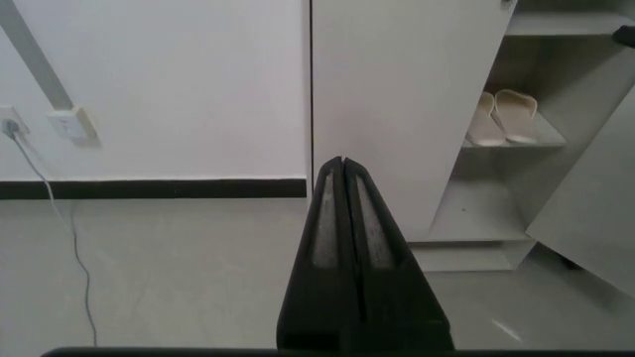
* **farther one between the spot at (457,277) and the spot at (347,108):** the spot at (457,277)
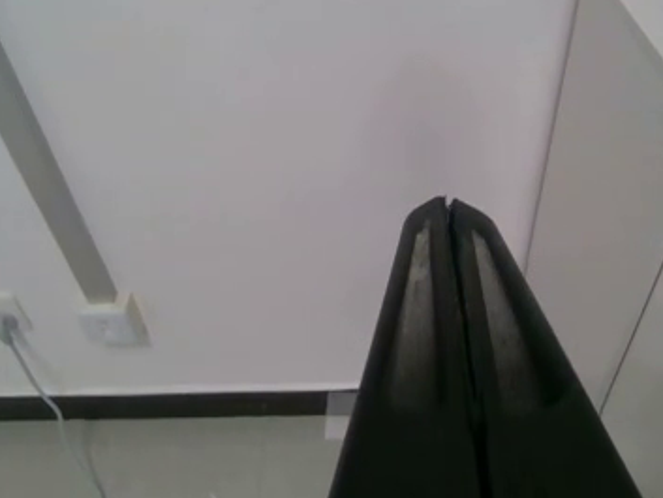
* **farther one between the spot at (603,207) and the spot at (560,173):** the spot at (560,173)
